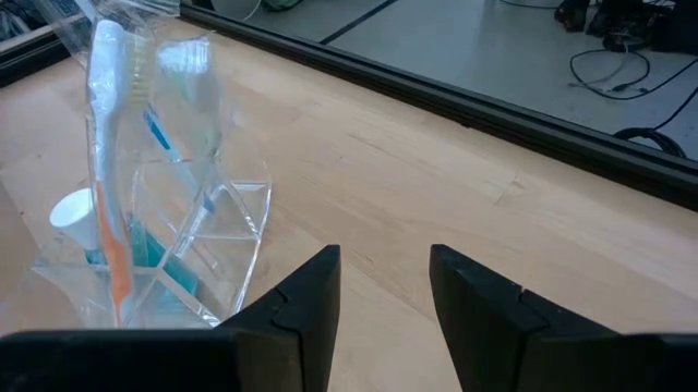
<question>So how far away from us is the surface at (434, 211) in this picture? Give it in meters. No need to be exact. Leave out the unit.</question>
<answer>0.25</answer>
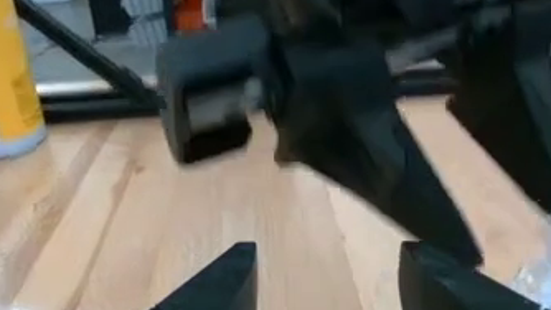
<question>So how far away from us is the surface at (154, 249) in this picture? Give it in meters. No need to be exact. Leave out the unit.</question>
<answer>0.41</answer>
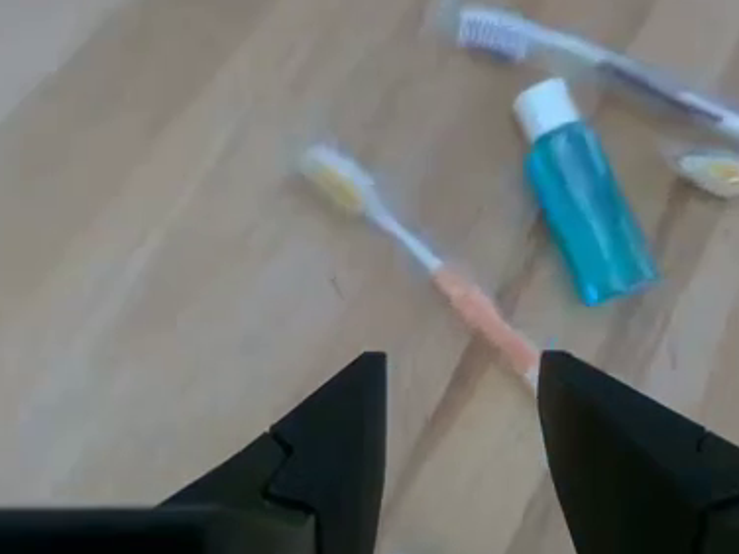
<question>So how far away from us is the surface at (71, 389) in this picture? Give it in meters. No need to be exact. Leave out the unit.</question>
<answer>0.22</answer>
